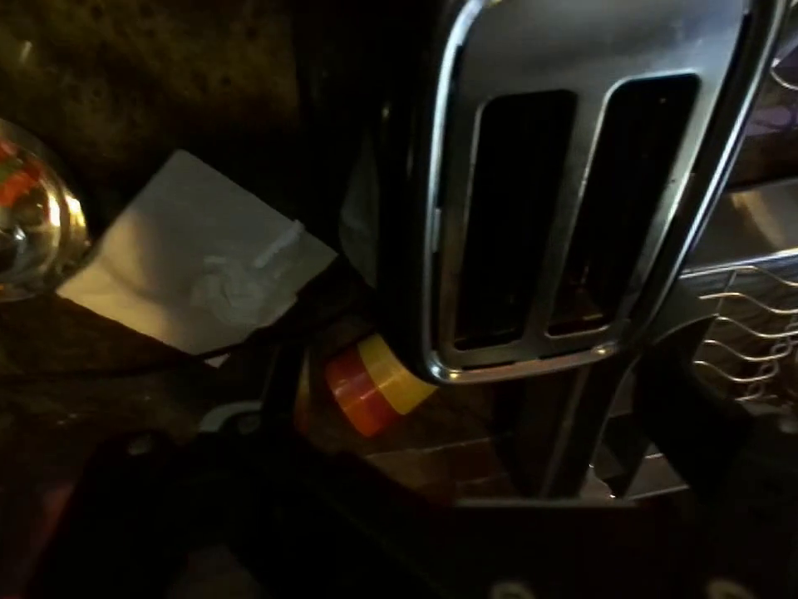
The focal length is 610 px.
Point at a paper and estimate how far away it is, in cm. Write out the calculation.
Pixel: (174, 250)
Endpoints: (123, 211), (263, 327)
Apparent span = sqrt((263 - 123)**2 + (327 - 211)**2) = 182 px
Physical span ~ 13.5 cm
Distance = focal length * physical span / apparent span = 610 * 13.5 / 182 = 45.2 cm
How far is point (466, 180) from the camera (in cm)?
23.9
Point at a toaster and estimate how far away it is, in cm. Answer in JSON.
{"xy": [568, 209], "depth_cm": 26.0}
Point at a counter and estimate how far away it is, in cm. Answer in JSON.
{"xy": [166, 79], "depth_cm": 36.5}
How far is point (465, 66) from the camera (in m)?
0.207
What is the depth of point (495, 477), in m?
0.748
